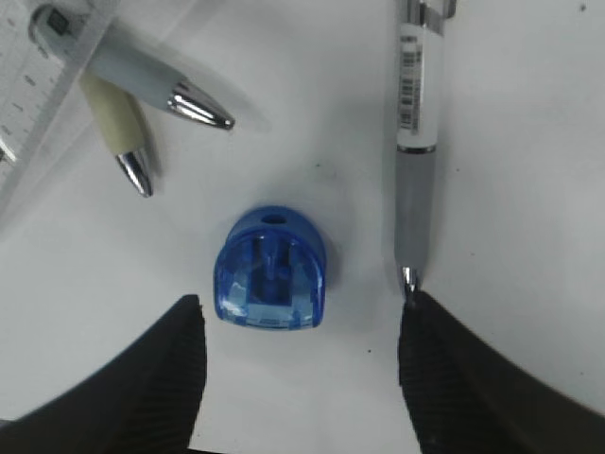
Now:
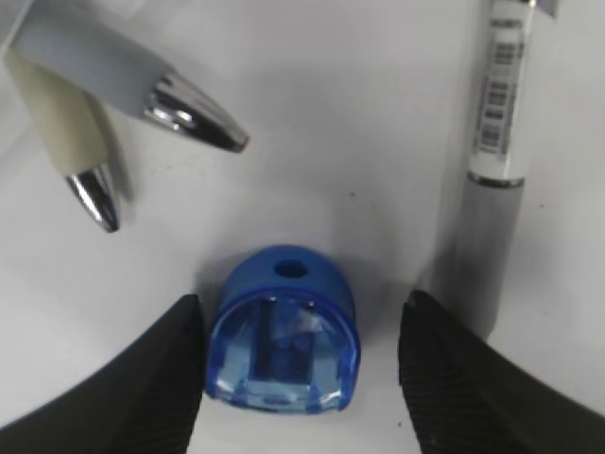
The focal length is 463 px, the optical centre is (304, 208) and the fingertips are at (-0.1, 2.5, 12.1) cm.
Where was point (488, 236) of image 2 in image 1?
[414, 190]
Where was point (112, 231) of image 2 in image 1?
[147, 196]
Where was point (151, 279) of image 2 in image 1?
[177, 233]
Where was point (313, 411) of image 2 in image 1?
[295, 328]
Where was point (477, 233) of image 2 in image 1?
[407, 187]
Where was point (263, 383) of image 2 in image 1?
[257, 306]
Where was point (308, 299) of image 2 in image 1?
[286, 238]
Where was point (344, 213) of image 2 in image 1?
[313, 180]
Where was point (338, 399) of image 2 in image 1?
[312, 318]
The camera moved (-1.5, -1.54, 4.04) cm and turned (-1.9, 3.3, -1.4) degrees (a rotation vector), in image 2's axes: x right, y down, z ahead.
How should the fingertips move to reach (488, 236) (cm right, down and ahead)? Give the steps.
Same point in image 1: (414, 190)
Lens distortion: small
Corrected for the turn = (414, 190) rotated by (1.9, -3.3, 1.4) degrees = (387, 177)
Parallax in x = 387 - 488 = -101 px
Pixels from centre = 387 - 304 = 83 px
Depth = (focal length * move right - pixels from centre * move ahead) / parallax = (463 * (-1.5) - 83 * 4.04) / (-101) = (-694.5 - 335.32) / (-101) = -1029.82 / (-101) = 10.2 cm
Right of the camera = (x - centre x) * depth / focal length = (488 - 304) * 10.2 / 463 = 4.1 cm
Down from the camera = (y - centre y) * depth / focal length = (236 - 208) * 10.2 / 463 = 0.6 cm
Offset = (right, down, depth) - fingertips = (4.1, 0.6, 10.2) - (-0.1, 2.5, 12.1) = (4.2, -1.9, -1.9) cm
Between the fingers? no
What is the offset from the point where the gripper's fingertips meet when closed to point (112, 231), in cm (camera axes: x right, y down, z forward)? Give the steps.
Same point in image 1: (147, 196)
Lens distortion: small
Corrected for the turn = (147, 196) rotated by (1.9, -3.3, 1.4) degrees = (117, 176)
Parallax in y = 176 - 231 = -55 px
Pixels from centre = 176 - 208 = -32 px
Depth = (focal length * move down - pixels from centre * move ahead) / parallax = (463 * (-1.54) - (-32) * 4.04) / (-55) = (-713.02 - (-129.28)) / (-55) = -583.74 / (-55) = 10.6 cm
Right of the camera = (x - centre x) * depth / focal length = (112 - 304) * 10.6 / 463 = -4.4 cm
Down from the camera = (y - centre y) * depth / focal length = (231 - 208) * 10.6 / 463 = 0.5 cm
Offset = (right, down, depth) - fingertips = (-4.4, 0.5, 10.6) - (-0.1, 2.5, 12.1) = (-4.3, -2.0, -1.5) cm
Between the fingers? no
